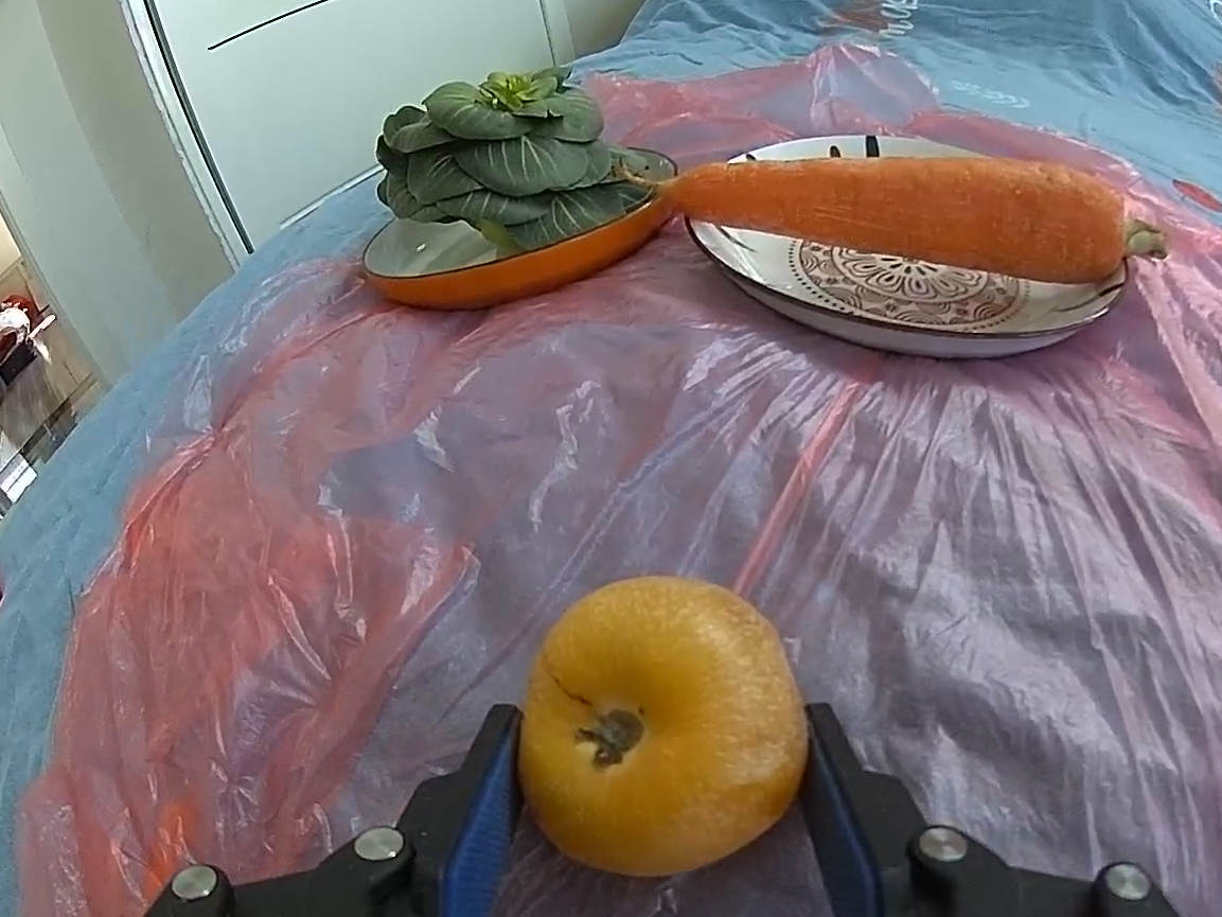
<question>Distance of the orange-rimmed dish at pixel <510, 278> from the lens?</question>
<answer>Approximately 25.6 centimeters.</answer>
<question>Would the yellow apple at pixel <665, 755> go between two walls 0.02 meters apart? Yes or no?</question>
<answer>no</answer>
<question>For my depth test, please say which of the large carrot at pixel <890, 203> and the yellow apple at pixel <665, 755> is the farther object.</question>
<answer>The large carrot is more distant.</answer>
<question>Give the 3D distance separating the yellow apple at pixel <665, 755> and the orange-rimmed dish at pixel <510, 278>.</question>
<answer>They're about 22.7 centimeters apart.</answer>
